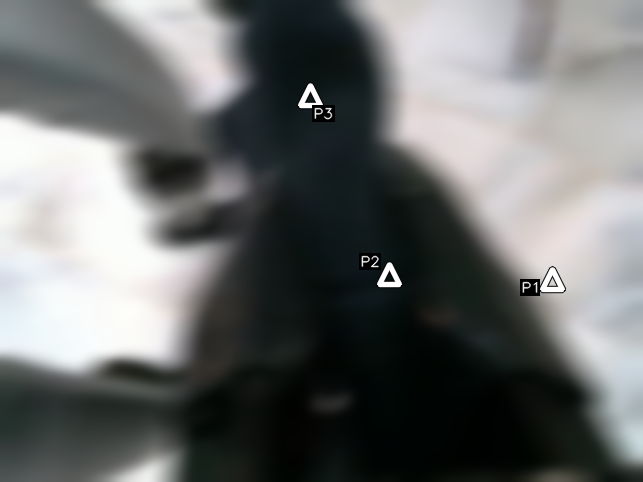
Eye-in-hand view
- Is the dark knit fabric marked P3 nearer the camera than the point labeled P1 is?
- Yes
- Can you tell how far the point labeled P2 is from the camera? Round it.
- About 0.06 m from the camera.
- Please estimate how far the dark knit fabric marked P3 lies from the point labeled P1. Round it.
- Looks like 0.86 m.
